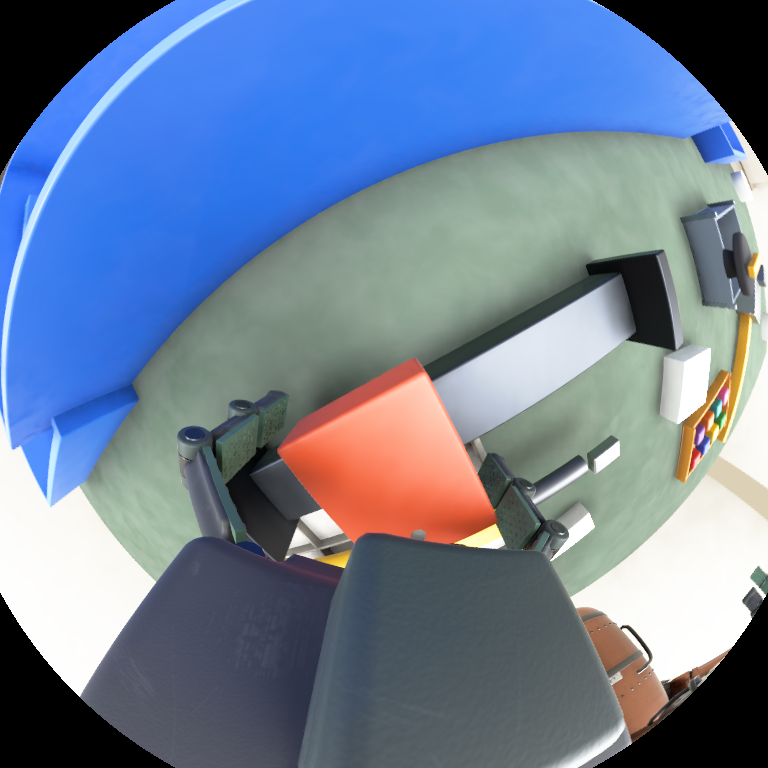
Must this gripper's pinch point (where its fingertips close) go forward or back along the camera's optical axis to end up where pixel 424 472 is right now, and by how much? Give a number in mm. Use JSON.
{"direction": "back", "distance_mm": 64}

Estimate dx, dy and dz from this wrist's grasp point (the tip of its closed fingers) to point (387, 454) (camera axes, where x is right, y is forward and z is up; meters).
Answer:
(0.000, -0.067, 0.010)

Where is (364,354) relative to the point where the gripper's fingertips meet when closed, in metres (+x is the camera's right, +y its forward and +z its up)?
(-0.016, 0.017, 0.059)

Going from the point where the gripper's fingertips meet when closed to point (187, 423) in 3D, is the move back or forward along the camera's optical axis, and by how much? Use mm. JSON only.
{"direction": "forward", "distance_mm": 34}

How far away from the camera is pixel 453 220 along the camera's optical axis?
0.523 ft

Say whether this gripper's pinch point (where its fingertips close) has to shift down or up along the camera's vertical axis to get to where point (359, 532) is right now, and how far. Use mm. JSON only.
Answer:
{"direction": "down", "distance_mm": 34}

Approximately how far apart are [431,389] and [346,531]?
0.263 feet

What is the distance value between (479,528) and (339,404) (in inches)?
3.66

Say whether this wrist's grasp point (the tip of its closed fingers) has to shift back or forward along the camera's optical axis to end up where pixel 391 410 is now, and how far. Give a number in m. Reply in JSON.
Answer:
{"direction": "back", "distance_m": 0.071}

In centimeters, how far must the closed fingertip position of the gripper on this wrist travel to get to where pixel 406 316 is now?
8.6

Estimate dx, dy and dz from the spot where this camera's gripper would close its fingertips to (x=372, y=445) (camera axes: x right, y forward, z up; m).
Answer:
(-0.006, -0.068, 0.014)

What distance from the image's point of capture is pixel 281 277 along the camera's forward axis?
0.560 ft

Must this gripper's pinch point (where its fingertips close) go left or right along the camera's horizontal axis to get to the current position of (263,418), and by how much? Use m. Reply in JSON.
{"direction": "left", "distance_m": 0.067}

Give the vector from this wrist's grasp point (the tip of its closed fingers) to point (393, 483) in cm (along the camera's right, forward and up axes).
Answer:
(0.2, -6.3, -0.4)

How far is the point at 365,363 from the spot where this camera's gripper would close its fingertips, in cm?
5.8

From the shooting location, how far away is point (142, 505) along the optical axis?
0.240 meters

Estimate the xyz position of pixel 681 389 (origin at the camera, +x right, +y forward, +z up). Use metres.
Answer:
(0.329, 0.155, -0.006)

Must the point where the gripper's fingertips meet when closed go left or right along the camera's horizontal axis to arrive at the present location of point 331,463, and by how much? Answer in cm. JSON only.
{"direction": "left", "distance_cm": 2.3}

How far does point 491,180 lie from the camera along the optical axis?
149 millimetres

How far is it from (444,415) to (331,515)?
0.069 m
